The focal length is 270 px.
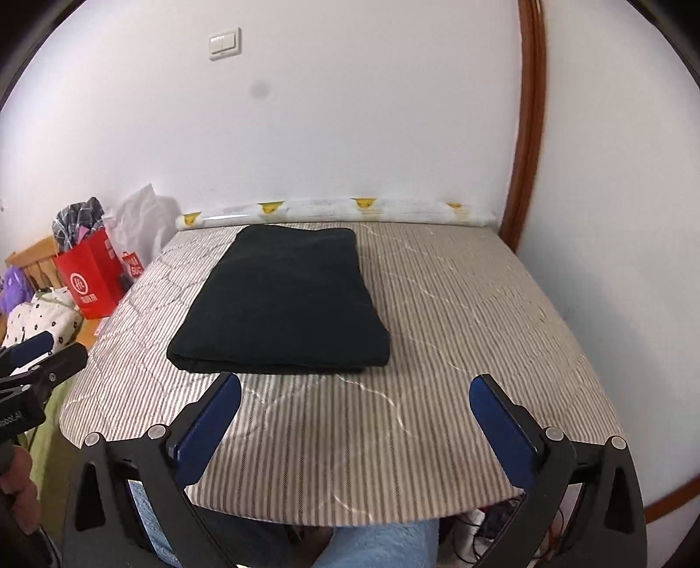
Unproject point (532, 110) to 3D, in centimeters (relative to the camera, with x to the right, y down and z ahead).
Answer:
(44.6, -48.5, 44.5)

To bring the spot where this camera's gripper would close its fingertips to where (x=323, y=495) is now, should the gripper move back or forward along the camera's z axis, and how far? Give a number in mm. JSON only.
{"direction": "forward", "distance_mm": 80}

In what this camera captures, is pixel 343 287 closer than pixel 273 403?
No

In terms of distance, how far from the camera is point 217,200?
65.3 cm

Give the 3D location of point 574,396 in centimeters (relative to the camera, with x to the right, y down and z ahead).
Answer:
(31.4, 13.8, 27.8)

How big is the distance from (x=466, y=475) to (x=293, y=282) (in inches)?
12.65

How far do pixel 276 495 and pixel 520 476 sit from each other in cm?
23.6

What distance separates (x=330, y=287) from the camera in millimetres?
357

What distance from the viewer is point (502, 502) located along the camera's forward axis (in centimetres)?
19.5

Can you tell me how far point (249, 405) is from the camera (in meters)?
0.28

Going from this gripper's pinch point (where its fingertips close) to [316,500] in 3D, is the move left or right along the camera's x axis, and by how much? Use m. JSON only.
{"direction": "left", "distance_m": 0.039}

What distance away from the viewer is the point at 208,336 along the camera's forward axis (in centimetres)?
28.9

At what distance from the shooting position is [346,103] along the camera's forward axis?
1.694 ft

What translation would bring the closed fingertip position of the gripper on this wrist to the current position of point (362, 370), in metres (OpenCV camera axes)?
(0.006, 0.049, 0.196)

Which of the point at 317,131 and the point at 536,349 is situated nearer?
the point at 536,349

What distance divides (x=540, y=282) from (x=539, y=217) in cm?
17.4

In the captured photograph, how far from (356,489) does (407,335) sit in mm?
219

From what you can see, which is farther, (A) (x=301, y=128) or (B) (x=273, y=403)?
(A) (x=301, y=128)

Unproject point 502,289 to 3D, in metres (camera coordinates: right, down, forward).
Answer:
(0.277, -0.021, 0.460)

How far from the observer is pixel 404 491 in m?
0.21

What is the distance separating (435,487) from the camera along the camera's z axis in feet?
0.70

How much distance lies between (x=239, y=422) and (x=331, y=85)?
0.69 metres

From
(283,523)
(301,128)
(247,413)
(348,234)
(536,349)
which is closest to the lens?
(283,523)

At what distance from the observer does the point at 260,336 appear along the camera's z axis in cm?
29.0

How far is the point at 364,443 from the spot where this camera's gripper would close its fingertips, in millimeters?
169

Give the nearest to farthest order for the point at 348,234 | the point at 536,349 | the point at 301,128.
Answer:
the point at 536,349
the point at 348,234
the point at 301,128

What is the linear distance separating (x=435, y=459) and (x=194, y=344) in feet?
1.00
